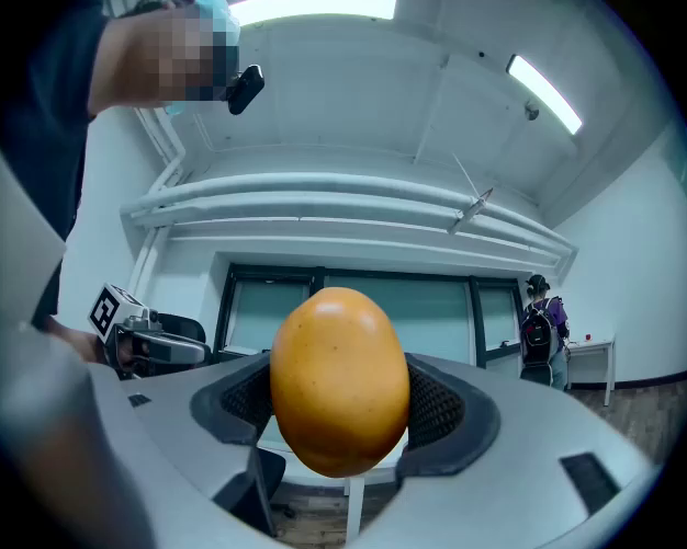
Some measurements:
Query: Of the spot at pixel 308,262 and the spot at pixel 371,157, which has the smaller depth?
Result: spot at pixel 308,262
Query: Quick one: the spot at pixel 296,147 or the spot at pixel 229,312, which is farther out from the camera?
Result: spot at pixel 296,147
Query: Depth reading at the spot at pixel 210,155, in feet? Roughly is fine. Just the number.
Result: 5
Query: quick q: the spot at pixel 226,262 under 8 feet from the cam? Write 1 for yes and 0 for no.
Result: 1
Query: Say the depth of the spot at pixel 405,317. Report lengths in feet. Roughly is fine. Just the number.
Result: 5
